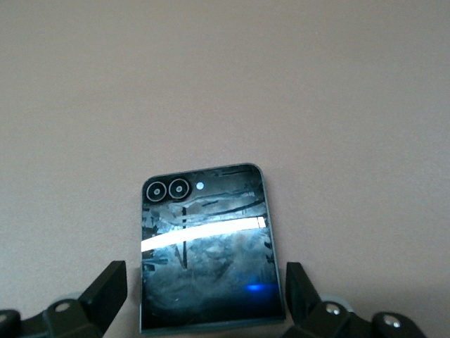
**Give the horizontal offset in the image from the fingertips to the phone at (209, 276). Answer in centimeters. Reply in plain English.**
0.2 cm right.

